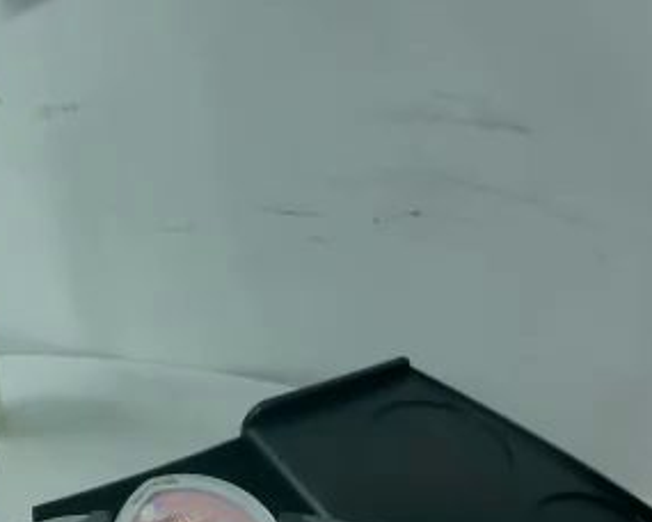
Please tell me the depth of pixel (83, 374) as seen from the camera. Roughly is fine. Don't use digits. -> thirty centimetres
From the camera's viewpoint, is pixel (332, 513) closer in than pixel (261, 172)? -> yes
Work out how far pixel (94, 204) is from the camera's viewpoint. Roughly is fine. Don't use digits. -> thirty-three centimetres
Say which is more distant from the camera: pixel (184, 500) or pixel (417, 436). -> pixel (417, 436)
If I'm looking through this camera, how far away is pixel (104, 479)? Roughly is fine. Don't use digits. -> seventeen centimetres
